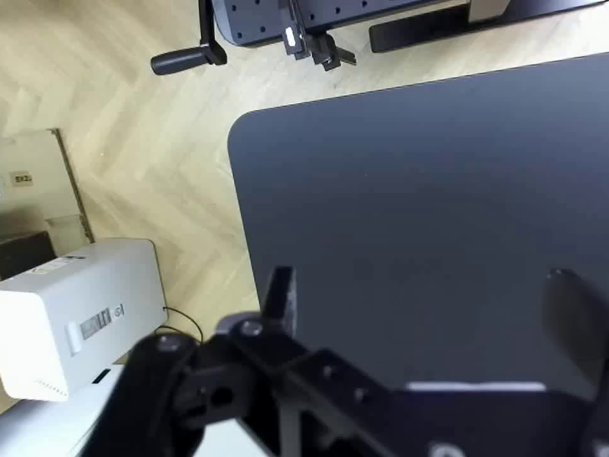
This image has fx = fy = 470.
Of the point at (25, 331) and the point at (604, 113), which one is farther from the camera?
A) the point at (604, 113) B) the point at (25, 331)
B) the point at (25, 331)
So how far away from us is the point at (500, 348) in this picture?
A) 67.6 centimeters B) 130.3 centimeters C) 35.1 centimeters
A) 67.6 centimeters
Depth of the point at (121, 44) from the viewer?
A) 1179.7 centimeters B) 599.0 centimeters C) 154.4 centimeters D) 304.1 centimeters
C) 154.4 centimeters
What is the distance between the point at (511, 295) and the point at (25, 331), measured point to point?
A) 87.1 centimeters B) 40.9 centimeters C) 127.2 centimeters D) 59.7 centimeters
C) 127.2 centimeters
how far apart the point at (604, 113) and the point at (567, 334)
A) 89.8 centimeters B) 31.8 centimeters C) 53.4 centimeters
C) 53.4 centimeters
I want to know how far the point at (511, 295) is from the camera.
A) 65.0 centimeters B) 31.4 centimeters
A) 65.0 centimeters
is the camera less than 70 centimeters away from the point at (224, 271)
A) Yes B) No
B) No
